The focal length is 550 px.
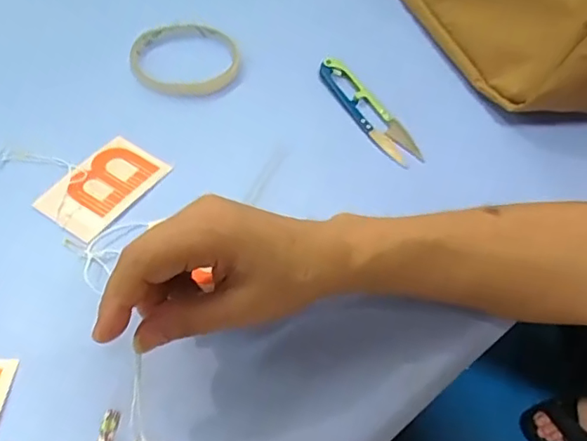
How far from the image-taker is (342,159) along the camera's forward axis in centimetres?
46.8

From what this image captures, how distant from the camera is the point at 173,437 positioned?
0.291 meters

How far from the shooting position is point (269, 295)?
26.9 cm

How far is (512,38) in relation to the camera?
1.375 ft

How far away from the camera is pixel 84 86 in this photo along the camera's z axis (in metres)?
0.527

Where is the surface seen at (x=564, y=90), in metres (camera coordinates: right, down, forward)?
(0.190, -0.090, 0.376)

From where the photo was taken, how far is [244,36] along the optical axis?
527 millimetres

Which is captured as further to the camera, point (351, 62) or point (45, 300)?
point (351, 62)

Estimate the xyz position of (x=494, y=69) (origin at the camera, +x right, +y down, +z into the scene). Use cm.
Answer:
(16.1, -11.9, 43.3)

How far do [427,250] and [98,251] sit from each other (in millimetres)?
209

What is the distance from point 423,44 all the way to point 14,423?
0.404m

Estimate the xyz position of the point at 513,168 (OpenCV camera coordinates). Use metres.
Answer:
(0.175, -0.040, 0.423)

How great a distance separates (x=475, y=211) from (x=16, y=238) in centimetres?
29.4

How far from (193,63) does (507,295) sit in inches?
12.57

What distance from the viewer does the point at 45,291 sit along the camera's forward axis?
0.348m

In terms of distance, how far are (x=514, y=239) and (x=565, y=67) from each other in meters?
0.146

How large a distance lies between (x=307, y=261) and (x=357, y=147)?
20.6 cm

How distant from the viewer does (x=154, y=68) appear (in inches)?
18.61

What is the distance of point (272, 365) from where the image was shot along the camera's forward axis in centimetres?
31.3
